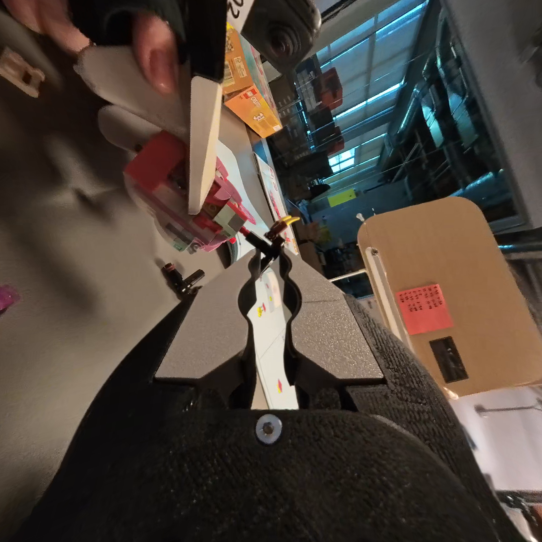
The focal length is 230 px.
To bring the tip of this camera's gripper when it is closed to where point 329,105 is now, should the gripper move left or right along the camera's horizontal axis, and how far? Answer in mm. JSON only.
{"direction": "right", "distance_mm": 930}

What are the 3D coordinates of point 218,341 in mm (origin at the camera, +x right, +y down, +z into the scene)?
(-18, 23, 75)

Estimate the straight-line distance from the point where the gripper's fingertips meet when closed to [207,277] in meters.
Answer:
0.080

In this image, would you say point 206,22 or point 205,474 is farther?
point 206,22

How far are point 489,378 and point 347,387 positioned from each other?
0.480 m

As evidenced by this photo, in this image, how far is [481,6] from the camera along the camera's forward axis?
214.6cm

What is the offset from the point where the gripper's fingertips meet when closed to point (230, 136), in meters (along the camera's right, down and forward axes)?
(-0.067, -0.210, 0.225)

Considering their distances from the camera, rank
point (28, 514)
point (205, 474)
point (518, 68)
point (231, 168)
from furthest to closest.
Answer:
point (518, 68), point (231, 168), point (28, 514), point (205, 474)

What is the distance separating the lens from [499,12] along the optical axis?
210.2 cm

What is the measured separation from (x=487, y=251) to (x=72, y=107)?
0.586m

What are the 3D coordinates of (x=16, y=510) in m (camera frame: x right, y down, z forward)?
(-0.083, 0.078, 0.074)

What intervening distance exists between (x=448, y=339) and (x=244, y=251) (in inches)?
15.27

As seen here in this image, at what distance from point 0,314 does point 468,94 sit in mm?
4218

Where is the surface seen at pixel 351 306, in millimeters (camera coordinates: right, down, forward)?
(31, 14, 89)

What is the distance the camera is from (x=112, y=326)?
11.8cm

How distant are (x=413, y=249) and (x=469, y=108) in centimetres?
379.1

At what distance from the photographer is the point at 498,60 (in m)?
2.128

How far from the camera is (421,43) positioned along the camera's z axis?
137.78 inches

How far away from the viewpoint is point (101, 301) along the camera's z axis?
4.61 inches

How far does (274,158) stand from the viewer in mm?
4232

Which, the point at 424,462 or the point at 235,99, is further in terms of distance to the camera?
the point at 235,99

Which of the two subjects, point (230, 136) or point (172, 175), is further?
point (230, 136)

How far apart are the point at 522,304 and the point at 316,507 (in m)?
0.551

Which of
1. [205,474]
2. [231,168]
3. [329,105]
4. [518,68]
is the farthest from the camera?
[329,105]

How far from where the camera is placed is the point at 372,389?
62 mm

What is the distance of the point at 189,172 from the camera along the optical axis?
116 mm

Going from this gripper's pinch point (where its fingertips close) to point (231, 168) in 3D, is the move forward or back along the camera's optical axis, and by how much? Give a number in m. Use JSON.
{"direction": "forward", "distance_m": 0.182}
